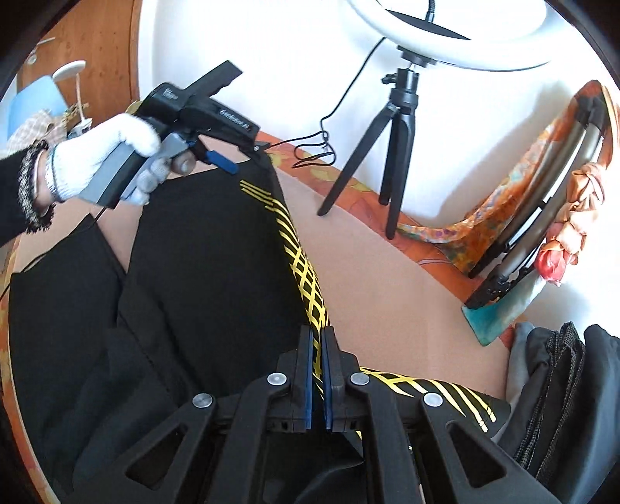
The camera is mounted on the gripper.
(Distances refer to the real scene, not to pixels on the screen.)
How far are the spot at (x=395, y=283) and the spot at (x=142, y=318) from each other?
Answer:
24.6 cm.
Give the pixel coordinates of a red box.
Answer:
Red box not visible.
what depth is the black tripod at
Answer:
22.9 cm.
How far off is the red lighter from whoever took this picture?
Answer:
Not found.
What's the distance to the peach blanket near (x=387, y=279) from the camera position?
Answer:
24.8 cm.
